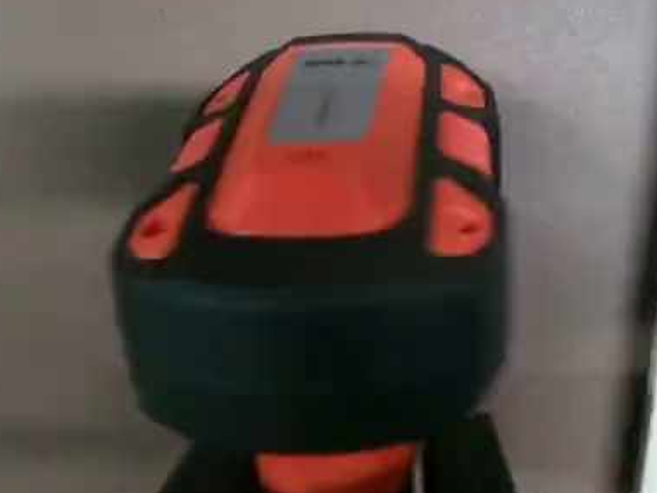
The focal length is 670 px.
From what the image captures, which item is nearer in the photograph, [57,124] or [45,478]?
[57,124]

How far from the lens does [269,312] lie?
0.079m

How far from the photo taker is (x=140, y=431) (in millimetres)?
214

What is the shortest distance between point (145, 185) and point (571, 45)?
0.405 feet

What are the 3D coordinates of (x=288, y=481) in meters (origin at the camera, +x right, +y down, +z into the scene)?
(-0.006, 0.038, 0.109)

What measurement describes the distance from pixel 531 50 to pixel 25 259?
15.9cm

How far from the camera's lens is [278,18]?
0.588ft

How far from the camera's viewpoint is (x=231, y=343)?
8.1cm

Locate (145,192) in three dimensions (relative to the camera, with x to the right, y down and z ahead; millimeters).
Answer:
(-52, -16, 197)

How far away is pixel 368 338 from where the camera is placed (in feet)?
0.259

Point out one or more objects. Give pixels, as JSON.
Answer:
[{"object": "barcode scanner", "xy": [337, 187]}]

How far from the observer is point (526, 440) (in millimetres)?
192

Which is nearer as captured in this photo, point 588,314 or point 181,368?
point 181,368

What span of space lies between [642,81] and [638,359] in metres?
0.077

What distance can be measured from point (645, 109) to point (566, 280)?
0.050 metres

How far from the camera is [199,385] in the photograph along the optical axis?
85 millimetres

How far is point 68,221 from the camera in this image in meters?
0.203

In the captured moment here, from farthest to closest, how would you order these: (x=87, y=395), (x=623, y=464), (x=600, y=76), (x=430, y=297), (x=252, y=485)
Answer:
(x=87, y=395) → (x=623, y=464) → (x=600, y=76) → (x=252, y=485) → (x=430, y=297)
